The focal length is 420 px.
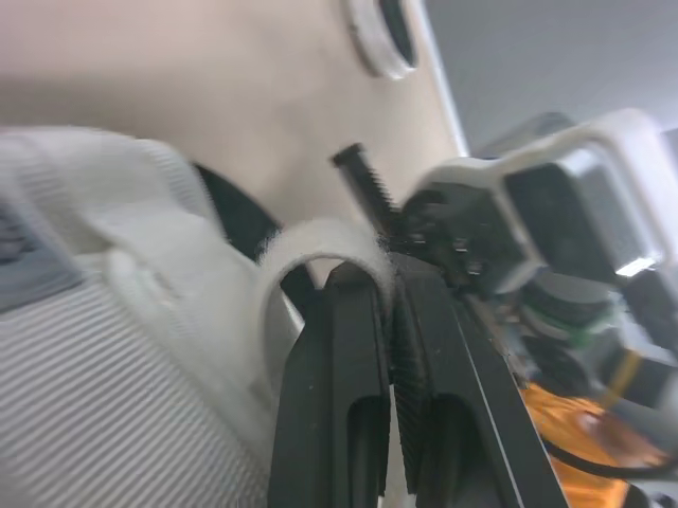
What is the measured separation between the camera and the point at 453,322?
2.67 inches

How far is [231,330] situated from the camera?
86 millimetres

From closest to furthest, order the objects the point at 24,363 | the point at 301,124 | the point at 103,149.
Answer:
1. the point at 24,363
2. the point at 103,149
3. the point at 301,124

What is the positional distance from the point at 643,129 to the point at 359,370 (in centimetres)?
10.7

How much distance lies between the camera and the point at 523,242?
13.9cm

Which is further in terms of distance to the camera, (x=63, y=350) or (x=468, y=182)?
(x=468, y=182)

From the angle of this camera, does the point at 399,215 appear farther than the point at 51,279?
Yes

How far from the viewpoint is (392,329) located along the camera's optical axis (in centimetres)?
7.4

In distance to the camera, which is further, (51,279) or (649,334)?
(649,334)

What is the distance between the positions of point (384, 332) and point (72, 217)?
64 millimetres

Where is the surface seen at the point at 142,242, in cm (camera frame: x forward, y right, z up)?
(8.9, -4.2, 0.2)

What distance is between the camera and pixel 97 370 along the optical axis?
0.074m

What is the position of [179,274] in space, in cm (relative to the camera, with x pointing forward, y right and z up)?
(8.8, -3.4, -0.5)

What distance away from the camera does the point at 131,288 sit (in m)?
0.083

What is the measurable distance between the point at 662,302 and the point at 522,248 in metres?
0.045

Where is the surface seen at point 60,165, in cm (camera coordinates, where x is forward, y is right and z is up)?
(8.0, -5.4, 1.7)

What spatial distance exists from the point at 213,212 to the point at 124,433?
8.2 centimetres

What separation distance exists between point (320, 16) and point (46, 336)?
279mm

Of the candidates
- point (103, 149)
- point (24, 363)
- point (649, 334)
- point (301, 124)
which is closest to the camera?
point (24, 363)

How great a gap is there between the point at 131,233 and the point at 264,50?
0.540ft

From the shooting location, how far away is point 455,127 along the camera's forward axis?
1.895 ft

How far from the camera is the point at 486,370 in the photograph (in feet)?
0.203

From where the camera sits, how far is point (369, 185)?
178 mm
